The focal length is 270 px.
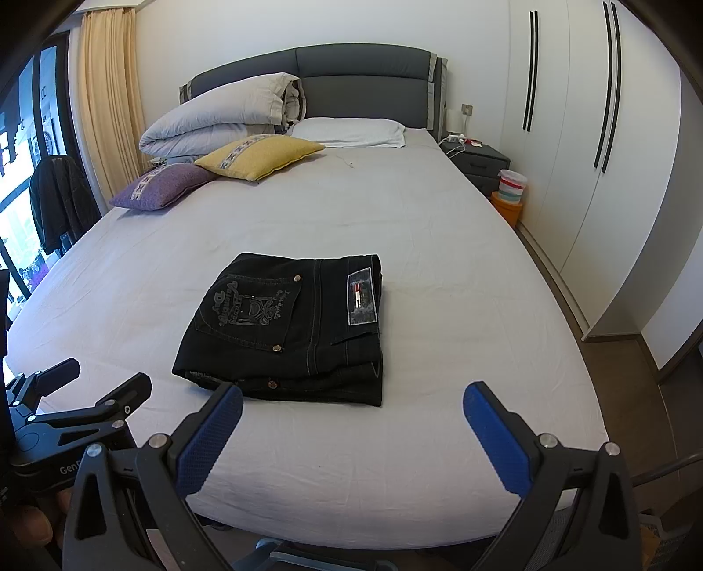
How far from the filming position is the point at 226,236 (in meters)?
0.596

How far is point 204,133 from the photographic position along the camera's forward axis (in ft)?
3.667

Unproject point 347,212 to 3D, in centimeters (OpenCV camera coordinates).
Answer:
(-1.2, -22.6, 65.4)

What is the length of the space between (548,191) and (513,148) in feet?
1.801

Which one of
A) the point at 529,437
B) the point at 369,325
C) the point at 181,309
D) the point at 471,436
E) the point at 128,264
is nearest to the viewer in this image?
the point at 529,437

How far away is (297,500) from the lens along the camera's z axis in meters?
0.210

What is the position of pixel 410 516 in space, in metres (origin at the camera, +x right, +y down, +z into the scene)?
(0.057, 0.211, 0.196)

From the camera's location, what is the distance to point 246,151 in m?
0.854

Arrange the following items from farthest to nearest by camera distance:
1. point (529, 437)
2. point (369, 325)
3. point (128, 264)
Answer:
point (128, 264), point (369, 325), point (529, 437)

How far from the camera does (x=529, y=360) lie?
1.062 feet

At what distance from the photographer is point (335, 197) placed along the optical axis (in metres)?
0.720

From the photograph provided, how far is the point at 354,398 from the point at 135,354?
37.5 cm

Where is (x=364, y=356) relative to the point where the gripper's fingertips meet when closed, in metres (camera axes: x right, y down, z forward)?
(0.013, 0.026, 0.171)

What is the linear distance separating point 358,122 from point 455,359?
1.519 meters

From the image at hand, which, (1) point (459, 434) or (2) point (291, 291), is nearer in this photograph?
(1) point (459, 434)

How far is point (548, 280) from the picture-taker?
1.276 m

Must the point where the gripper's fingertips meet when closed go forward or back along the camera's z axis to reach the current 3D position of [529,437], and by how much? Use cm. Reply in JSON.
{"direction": "back", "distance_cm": 6.3}

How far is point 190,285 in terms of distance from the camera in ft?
1.541

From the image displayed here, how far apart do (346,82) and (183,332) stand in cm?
179.5

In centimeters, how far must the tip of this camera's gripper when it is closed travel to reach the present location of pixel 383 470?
17.6

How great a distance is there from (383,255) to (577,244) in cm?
128.1

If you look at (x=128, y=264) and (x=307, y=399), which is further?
(x=128, y=264)

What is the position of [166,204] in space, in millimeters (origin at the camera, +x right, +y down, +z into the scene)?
(-672, -351, 755)

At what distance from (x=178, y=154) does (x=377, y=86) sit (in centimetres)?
133.4

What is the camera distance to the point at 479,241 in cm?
55.0

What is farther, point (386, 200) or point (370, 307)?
point (386, 200)

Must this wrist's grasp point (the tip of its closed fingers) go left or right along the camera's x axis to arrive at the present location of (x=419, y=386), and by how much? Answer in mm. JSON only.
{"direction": "right", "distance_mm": 80}
